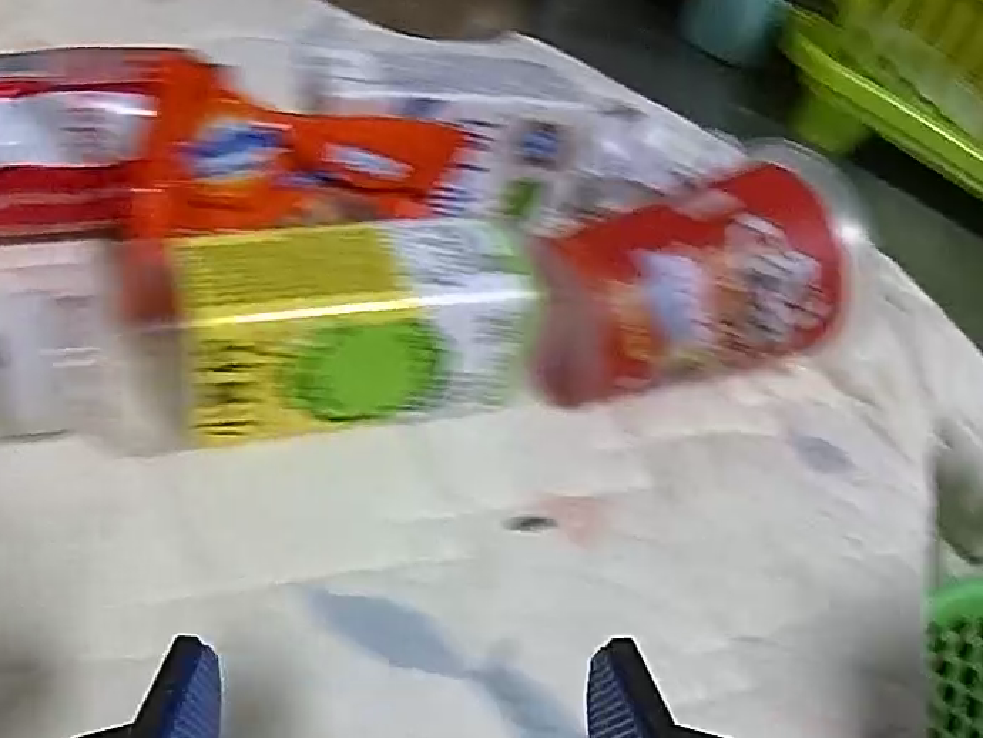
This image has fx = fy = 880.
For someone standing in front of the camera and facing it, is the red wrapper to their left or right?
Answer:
Right.
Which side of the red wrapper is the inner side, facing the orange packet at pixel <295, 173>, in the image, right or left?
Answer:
Right.
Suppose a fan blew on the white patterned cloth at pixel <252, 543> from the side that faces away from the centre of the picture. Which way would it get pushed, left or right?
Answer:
Right.
